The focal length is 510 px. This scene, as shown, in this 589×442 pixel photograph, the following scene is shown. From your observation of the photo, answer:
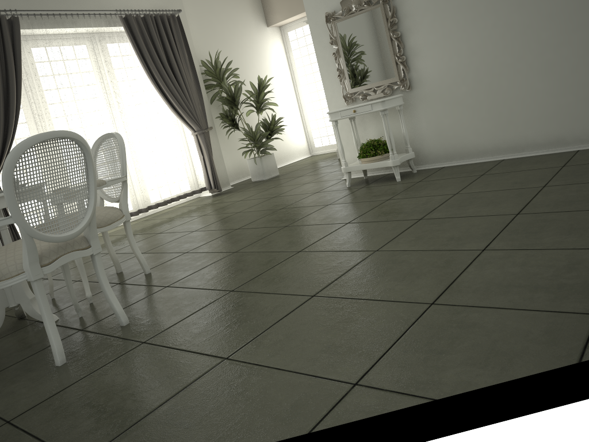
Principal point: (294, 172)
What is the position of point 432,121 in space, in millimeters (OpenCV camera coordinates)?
(1376, -517, 5072)

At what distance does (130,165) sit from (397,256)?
4635 mm

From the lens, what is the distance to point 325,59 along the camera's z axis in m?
5.68

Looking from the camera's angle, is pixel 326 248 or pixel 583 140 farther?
pixel 583 140

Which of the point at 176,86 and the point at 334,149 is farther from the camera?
the point at 334,149

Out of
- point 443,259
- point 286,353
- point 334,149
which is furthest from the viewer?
point 334,149

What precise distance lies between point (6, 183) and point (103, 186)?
1213 mm

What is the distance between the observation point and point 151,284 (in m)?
3.39

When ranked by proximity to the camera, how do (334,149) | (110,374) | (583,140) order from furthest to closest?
1. (334,149)
2. (583,140)
3. (110,374)

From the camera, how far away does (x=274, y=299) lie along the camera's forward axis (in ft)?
8.29

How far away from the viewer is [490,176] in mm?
4100

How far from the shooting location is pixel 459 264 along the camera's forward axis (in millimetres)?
2392

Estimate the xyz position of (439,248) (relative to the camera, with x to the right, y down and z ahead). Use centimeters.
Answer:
(77, 40, 268)

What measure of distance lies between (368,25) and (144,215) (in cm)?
387

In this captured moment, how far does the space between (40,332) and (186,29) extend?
5455 mm

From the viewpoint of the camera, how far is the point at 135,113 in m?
6.61

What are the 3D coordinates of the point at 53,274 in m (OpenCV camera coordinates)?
(-2.13, 0.90, 4.49)

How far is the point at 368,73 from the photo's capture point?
209 inches

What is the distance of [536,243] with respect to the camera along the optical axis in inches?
95.3

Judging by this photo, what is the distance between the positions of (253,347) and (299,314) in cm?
30

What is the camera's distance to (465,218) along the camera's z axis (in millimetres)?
3102

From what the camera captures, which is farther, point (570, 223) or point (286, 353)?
point (570, 223)

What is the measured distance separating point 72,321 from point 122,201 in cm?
93
